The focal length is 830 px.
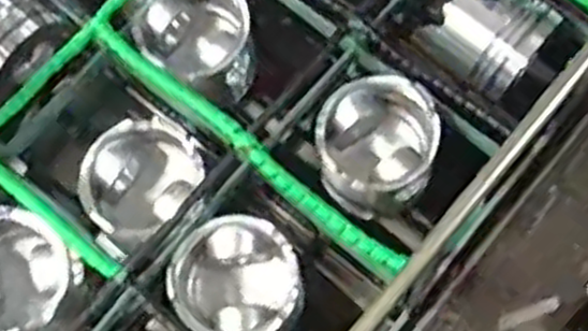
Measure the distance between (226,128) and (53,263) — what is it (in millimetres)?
162

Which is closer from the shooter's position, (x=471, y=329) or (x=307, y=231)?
(x=471, y=329)

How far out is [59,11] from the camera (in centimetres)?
69.6

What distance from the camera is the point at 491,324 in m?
0.622

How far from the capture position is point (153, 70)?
63.7cm

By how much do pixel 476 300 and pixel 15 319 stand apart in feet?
1.155

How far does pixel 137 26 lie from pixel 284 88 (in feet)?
0.466

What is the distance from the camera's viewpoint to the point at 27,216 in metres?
0.608

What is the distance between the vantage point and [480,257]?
64.1 cm

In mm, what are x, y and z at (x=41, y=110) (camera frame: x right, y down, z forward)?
(-201, -44, 662)

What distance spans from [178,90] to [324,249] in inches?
7.10

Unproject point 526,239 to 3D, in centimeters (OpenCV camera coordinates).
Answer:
(18.2, 5.7, 64.7)

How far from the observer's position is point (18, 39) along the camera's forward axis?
67.5 centimetres

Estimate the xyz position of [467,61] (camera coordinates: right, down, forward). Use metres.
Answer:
(0.142, -0.085, 0.681)

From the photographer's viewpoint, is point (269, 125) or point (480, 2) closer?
point (480, 2)

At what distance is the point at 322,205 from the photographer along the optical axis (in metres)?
0.597

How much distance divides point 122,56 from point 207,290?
19.3 cm

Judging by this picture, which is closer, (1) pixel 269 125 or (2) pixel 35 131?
(2) pixel 35 131

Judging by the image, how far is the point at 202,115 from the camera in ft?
2.055

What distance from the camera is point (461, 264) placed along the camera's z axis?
645mm

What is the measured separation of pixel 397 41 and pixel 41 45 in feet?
0.978
